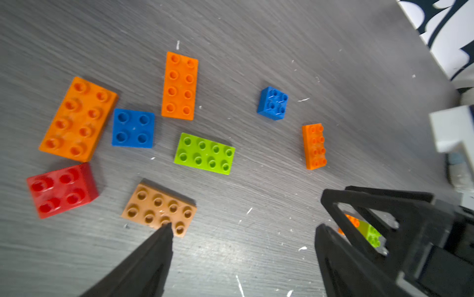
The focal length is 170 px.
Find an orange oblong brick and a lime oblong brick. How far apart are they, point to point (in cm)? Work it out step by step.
Orange oblong brick: pixel (313, 139), depth ≈ 25.0 cm
Lime oblong brick: pixel (203, 154), depth ≈ 18.6 cm
Gap in the image plane ≈ 15.3 cm
Depth gap = 25.0 - 18.6 = 6.4 cm
Total distance = sqrt(gap in the image plane^2 + depth gap^2) = sqrt(15.3^2 + 6.4^2) = 16.6 cm
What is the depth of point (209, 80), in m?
0.20
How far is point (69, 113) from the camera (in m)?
0.14
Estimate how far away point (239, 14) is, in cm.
21.7
